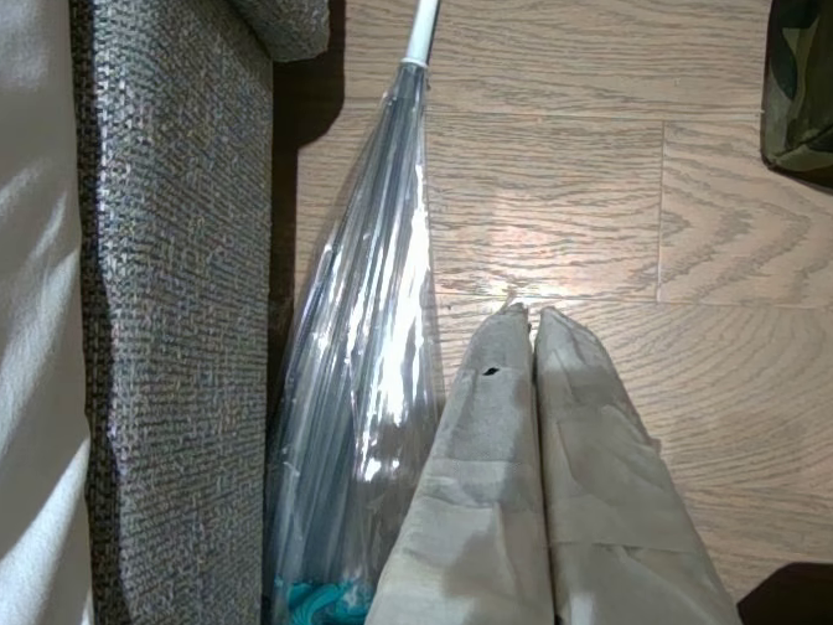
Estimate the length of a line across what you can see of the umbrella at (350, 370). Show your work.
Real size ≈ 10.3 cm
Edges: (287, 359), (435, 387)
Size in pixels = √((435 − 287)² + (387 − 359)²) = 151 px
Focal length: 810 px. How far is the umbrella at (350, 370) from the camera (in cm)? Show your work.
Depth = focal length × real size / size in pixels = 810 × 10.3 / 151 = 55.3 cm
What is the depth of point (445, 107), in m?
0.594
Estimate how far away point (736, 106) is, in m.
0.586
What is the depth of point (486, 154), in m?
0.594
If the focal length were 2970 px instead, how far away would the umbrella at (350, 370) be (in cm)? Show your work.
Depth = focal length × real size / size in pixels = 2970 × 10.3 / 151 = 202.6 cm
